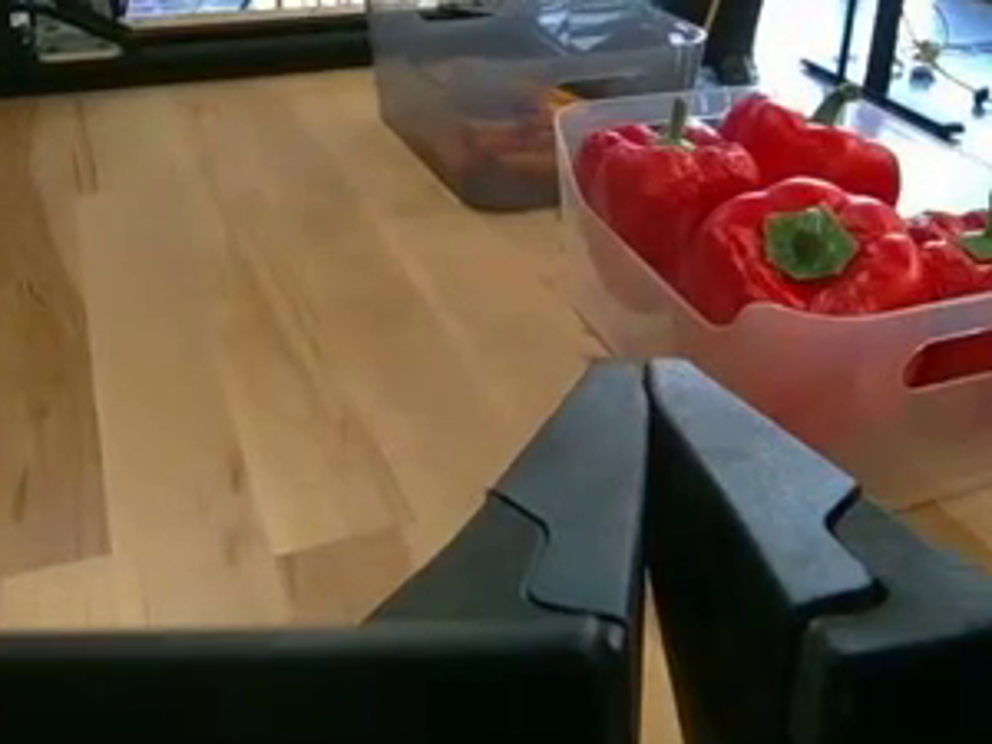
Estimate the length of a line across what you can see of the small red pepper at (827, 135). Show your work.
Actual span ≈ 6.2 cm
Endpoints: (730, 117), (883, 146)
Span in pixels = √((883 - 730)² + (146 - 117)²) = 156 px
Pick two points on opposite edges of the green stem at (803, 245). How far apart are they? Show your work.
Actual span ≈ 2.8 cm
Endpoints: (765, 254), (852, 235)
Span in pixels = √((852 - 765)² + (254 - 235)²) = 89 px
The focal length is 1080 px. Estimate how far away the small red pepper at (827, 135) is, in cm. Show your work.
Distance = focal length × actual span / span in pixels = 1080 × 6.2 / 156 = 42.9 cm
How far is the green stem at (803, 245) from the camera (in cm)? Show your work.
Distance = focal length × actual span / span in pixels = 1080 × 2.8 / 89 = 34.0 cm
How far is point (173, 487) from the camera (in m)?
0.344
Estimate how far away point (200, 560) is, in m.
0.315
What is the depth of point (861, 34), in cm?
365.7
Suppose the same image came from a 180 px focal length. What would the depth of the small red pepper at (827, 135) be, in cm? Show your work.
Distance = focal length × actual span / span in pixels = 180 × 6.2 / 156 = 7.2 cm
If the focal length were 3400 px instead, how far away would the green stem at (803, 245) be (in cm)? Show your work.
Distance = focal length × actual span / span in pixels = 3400 × 2.8 / 89 = 107.0 cm
